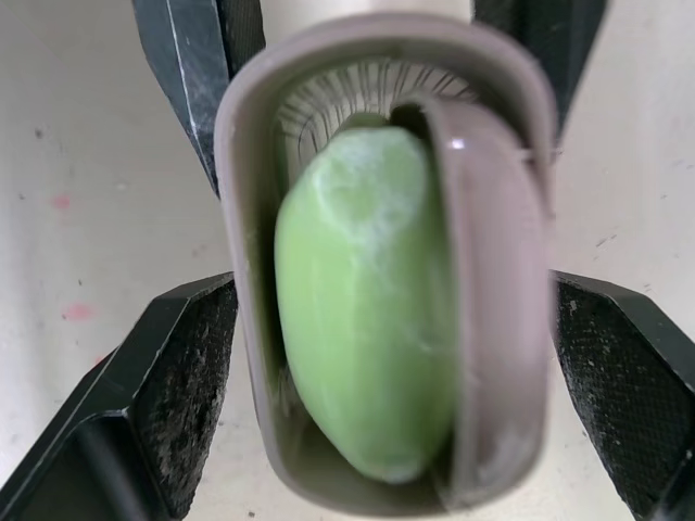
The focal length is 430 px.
(1) how far away is point [45, 263] from the camera in this shot
A. 0.211 meters
B. 0.133 meters
Solution: B.
(2) Along the optical axis, what's the offset from point [256, 59] to point [63, 224]?
A. 0.041 meters
B. 0.014 meters
C. 0.024 meters
D. 0.071 meters
Solution: D.
(3) Need depth of point [456, 72] from the camera.
A. 0.038 meters
B. 0.062 meters
Solution: B.
(4) Estimate the distance between the camera and point [414, 497].
A. 0.031 meters
B. 0.064 meters
Solution: B.
